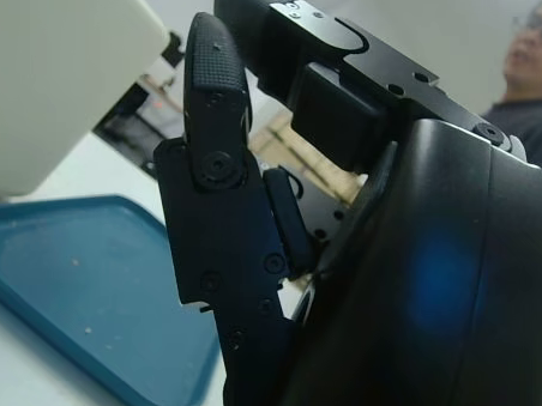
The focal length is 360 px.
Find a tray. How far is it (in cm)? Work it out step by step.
Location: (65, 282)
Edges: (9, 203), (213, 372)
Size in the image = √((213 - 9)² + (372 - 203)²) = 265 px
Actual size ≈ 18.2 cm
Distance = focal length × actual size / size in the image = 360 × 18.2 / 265 = 24.7 cm
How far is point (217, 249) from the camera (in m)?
0.076
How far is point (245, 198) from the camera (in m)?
0.077
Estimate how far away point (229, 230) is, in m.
0.076
